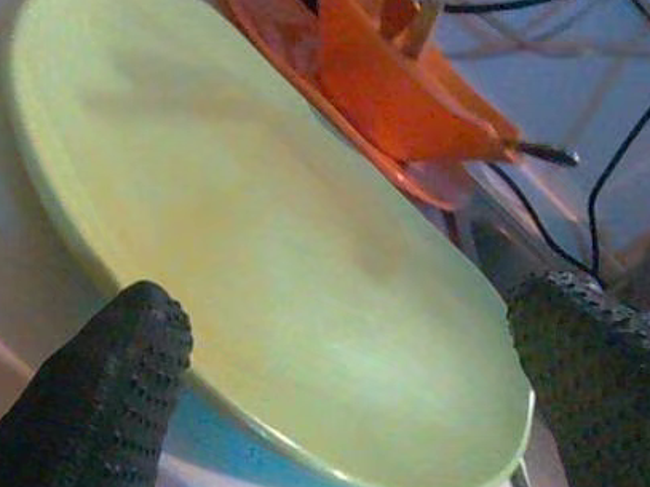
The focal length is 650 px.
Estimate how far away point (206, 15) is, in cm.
30.1
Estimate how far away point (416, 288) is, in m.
0.285
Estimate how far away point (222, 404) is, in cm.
14.3
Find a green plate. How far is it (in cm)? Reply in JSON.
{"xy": [265, 241], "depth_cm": 22.8}
